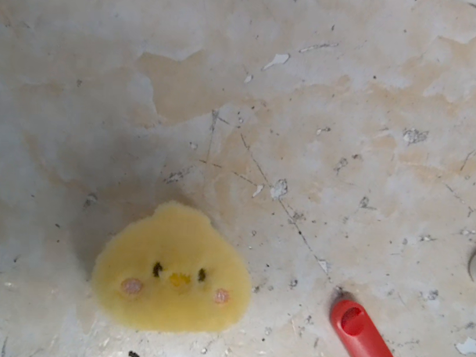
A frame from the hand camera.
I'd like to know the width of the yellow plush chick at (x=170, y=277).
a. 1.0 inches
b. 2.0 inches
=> b. 2.0 inches
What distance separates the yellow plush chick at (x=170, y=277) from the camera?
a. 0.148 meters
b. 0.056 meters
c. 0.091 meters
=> a. 0.148 meters
